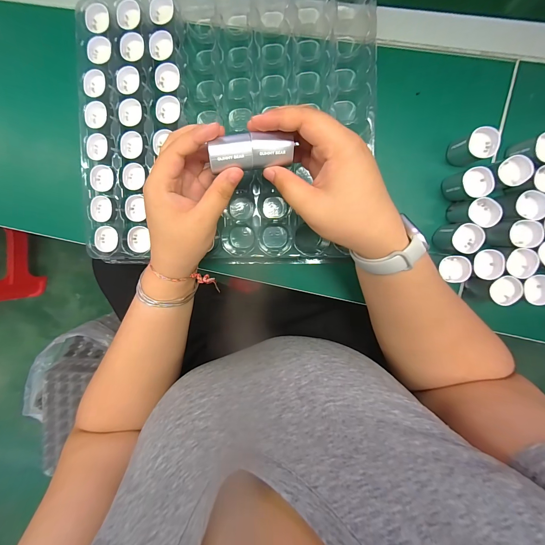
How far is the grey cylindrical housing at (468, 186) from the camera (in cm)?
28.5
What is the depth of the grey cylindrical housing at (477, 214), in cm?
28.4
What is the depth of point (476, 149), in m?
0.268
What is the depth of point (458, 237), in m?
0.273
